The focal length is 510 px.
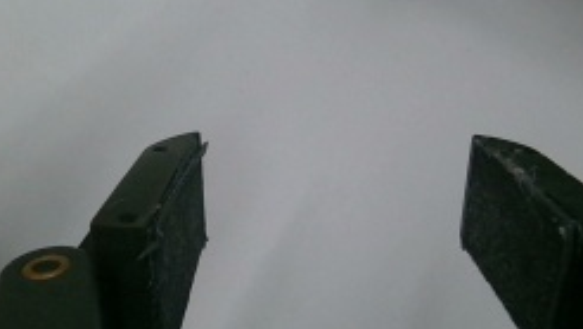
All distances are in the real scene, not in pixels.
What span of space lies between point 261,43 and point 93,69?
0.236 ft

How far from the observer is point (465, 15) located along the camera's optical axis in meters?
0.26

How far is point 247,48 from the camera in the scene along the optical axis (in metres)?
0.23

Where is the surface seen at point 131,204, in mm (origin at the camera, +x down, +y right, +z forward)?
(6, -25, 79)

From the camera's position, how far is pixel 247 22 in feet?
0.76

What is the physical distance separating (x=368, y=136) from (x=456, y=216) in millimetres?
49

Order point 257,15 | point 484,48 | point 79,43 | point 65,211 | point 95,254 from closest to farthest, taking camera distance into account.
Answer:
point 95,254, point 65,211, point 79,43, point 257,15, point 484,48

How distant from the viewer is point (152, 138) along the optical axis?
19.7 cm

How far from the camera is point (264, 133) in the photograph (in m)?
0.21

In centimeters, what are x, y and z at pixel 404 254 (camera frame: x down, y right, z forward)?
(3.4, 4.3, 19.8)

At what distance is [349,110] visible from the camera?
0.22m

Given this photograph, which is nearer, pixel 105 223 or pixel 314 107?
pixel 105 223

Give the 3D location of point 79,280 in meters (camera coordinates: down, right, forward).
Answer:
(0.015, -0.028, 0.067)

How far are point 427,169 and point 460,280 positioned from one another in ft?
0.15

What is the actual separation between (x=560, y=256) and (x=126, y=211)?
0.06 metres

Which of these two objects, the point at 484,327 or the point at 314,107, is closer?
the point at 484,327

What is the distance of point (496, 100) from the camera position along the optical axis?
0.24 m

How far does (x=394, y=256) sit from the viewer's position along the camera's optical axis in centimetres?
19.6

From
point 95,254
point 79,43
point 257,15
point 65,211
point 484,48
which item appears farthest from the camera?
point 484,48

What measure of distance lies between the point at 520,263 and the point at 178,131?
14.5 cm

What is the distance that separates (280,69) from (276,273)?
9.0 cm

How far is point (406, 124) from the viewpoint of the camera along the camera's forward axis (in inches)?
8.85

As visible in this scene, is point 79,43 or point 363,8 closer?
point 79,43
